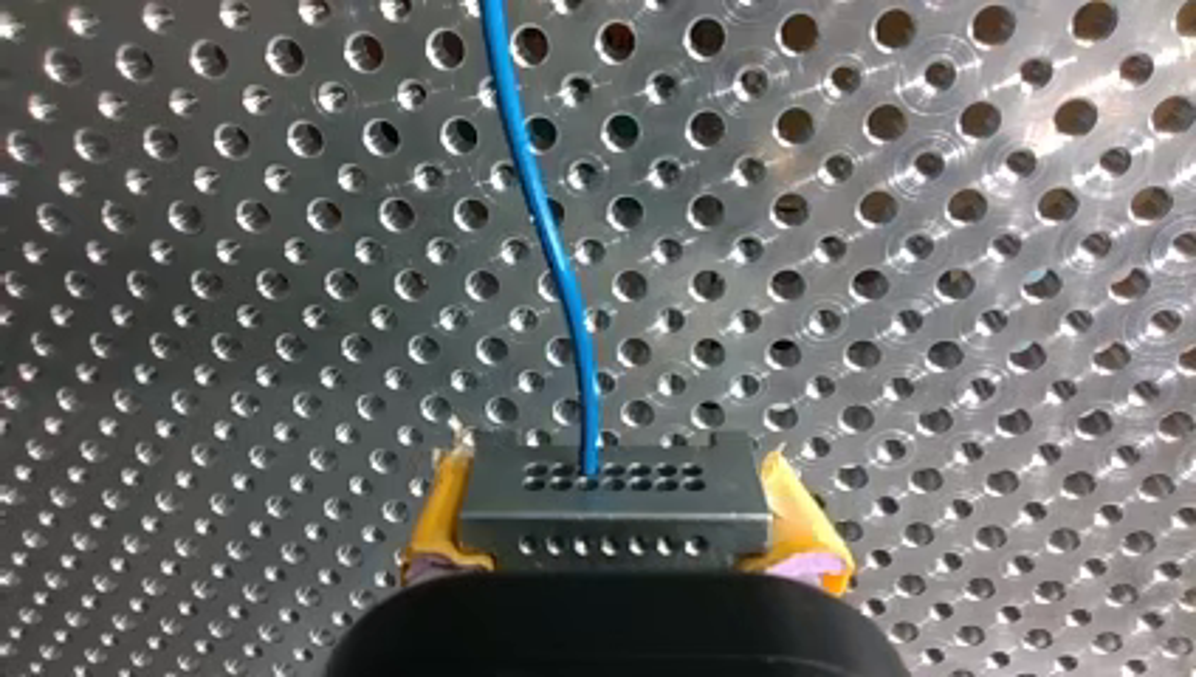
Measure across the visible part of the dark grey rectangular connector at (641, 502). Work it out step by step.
Actual span ≈ 4.3 cm
Endpoints: (464, 502), (765, 502)
Span in pixels = 765 − 464 = 301 px
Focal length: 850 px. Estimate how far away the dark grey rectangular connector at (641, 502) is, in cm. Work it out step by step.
Depth = focal length × actual span ÷ span in pixels = 850 × 4.3 ÷ 301 = 12.1 cm
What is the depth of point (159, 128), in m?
0.219
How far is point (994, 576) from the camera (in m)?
0.254
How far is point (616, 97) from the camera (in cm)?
19.9
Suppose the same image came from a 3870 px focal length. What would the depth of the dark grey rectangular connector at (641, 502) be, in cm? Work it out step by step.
Depth = focal length × actual span ÷ span in pixels = 3870 × 4.3 ÷ 301 = 55.3 cm
